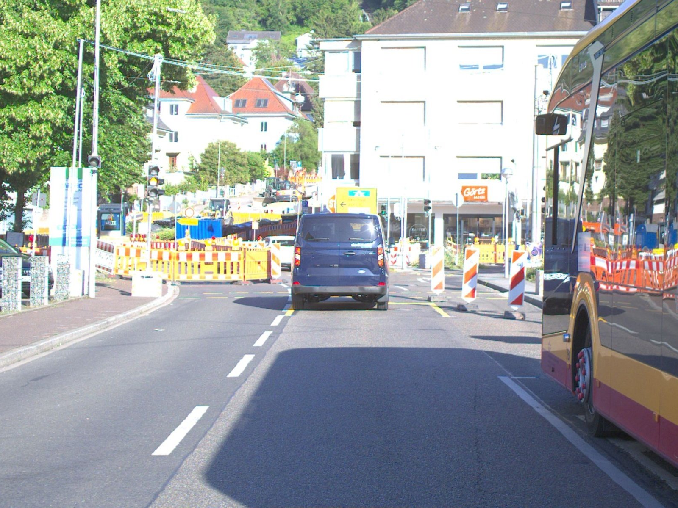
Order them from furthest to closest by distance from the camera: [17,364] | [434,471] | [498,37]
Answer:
[498,37], [17,364], [434,471]

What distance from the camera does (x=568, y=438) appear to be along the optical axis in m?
11.0

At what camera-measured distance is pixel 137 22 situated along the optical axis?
45.0 metres

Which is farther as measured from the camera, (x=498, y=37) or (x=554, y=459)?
(x=498, y=37)

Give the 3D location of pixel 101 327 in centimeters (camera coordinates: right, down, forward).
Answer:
(-390, 121, 2391)

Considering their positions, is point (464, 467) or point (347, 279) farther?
point (347, 279)

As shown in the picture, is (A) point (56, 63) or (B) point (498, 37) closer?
(A) point (56, 63)

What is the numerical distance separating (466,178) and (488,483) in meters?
70.1

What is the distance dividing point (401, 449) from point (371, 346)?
9.58 metres

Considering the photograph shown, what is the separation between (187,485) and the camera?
882cm

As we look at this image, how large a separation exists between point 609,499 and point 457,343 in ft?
40.4

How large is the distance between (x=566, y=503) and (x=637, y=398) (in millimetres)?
1477

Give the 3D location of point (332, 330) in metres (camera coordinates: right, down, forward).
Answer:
(-0.11, 1.22, 23.34)

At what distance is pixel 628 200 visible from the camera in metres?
9.78

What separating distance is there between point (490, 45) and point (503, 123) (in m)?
4.24

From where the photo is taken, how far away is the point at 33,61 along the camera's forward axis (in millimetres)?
42663

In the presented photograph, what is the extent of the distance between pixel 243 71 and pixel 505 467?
1031 inches

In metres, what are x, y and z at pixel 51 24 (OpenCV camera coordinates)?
(-8.46, -6.71, 42.76)

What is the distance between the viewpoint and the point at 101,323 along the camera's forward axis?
80.3ft

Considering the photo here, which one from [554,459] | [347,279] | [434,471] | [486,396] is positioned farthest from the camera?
[347,279]

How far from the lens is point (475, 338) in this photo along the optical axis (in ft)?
70.6

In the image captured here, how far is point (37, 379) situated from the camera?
52.6ft

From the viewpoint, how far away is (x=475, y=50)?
3095 inches
